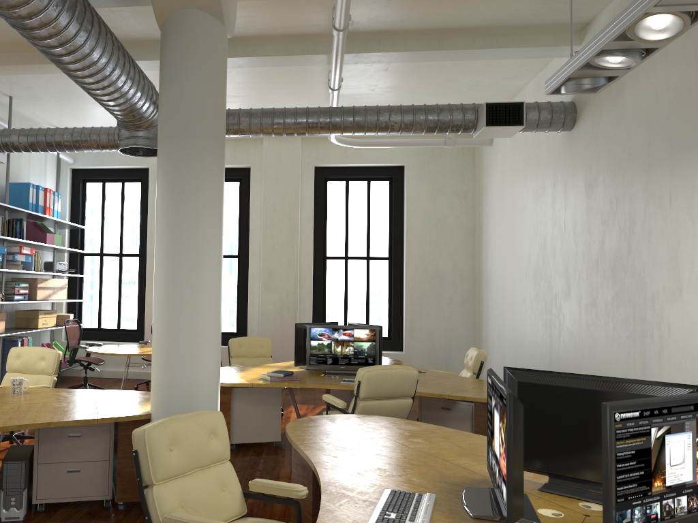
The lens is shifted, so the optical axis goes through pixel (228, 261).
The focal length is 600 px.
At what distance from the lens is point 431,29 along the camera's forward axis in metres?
6.34

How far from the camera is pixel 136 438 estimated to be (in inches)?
112

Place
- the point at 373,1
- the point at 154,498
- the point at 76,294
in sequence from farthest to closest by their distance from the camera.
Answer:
the point at 76,294 → the point at 373,1 → the point at 154,498

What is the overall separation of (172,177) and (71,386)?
6.04 m

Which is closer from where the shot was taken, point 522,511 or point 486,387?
point 522,511

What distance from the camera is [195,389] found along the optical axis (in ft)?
14.1

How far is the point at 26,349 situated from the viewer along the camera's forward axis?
6376 mm

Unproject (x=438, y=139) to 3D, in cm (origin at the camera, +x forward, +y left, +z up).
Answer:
(955, -333, 192)

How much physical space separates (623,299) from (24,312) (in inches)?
314

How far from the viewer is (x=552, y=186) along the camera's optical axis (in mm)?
7016

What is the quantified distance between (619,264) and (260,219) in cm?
629

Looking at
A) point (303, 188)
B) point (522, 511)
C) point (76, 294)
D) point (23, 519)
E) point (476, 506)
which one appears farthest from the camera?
point (76, 294)

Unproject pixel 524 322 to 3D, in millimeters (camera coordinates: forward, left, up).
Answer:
(7888, -3866, -796)

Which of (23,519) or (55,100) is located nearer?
(23,519)

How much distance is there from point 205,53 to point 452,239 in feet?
24.1

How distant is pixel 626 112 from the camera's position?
211 inches

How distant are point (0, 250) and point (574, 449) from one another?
741 cm

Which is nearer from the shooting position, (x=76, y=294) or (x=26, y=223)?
(x=26, y=223)

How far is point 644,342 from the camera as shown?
5014 millimetres

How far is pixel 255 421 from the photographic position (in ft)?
20.8

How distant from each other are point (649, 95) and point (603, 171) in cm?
94

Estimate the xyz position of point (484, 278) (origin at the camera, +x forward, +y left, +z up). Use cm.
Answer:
(975, -414, -28)

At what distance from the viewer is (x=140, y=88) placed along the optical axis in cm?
558
